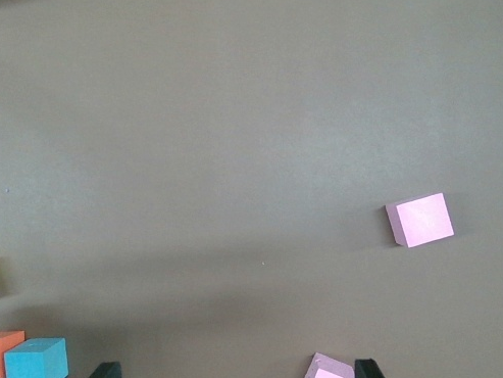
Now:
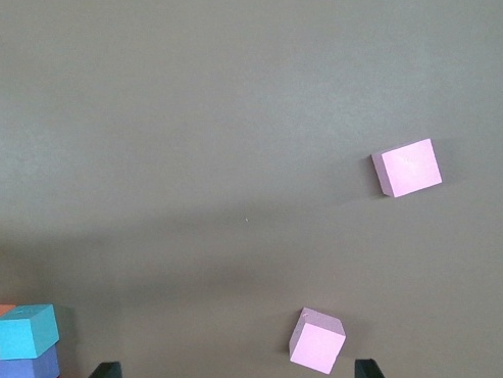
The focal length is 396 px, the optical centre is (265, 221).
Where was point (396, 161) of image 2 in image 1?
[409, 213]
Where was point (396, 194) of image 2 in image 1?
[409, 244]
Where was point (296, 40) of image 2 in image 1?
[316, 97]
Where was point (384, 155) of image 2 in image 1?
[398, 207]
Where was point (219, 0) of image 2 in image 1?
[247, 59]
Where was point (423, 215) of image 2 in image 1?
[435, 265]
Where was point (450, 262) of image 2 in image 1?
[461, 312]
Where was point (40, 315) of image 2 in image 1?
[52, 348]
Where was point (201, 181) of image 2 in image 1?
[221, 224]
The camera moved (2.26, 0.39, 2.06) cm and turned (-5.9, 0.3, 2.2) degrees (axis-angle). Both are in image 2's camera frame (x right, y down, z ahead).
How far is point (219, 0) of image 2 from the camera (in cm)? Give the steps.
Match in image 1: (247, 59)
Lens distortion: small
With the camera's turn undone = (247, 59) rotated by (5.9, -0.3, -2.2) degrees = (237, 10)
Disparity in x = 237 - 219 = 18 px
Pixels from centre = 237 - 265 = -28 px
Depth = (focal length * move right - pixels from centre * move ahead) / disparity = (396 * 2.26 - (-28) * 2.06) / 18 = (894.96 - (-57.68)) / 18 = 952.64 / 18 = 52.9 cm
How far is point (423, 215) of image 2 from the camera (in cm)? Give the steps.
Match in image 1: (435, 265)
Lens distortion: small
With the camera's turn undone = (435, 265) rotated by (5.9, -0.3, -2.2) degrees = (432, 218)
Disparity in x = 432 - 423 = 9 px, too small to triangulate
Estimated depth: about 56.4 cm
